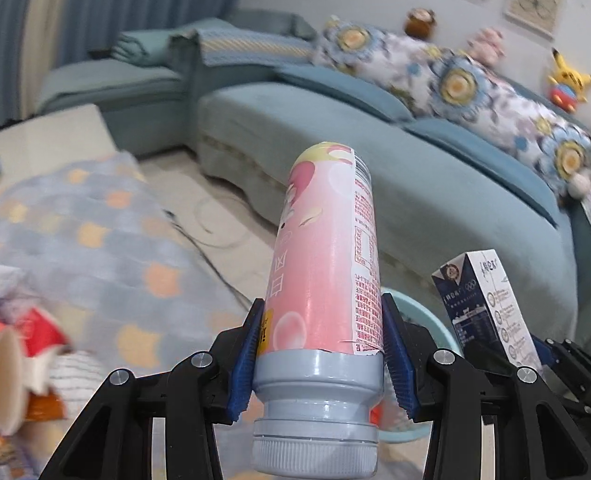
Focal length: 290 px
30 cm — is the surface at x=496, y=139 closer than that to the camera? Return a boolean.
False
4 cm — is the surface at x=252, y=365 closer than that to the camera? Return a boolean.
False
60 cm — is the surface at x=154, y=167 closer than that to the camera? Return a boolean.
False
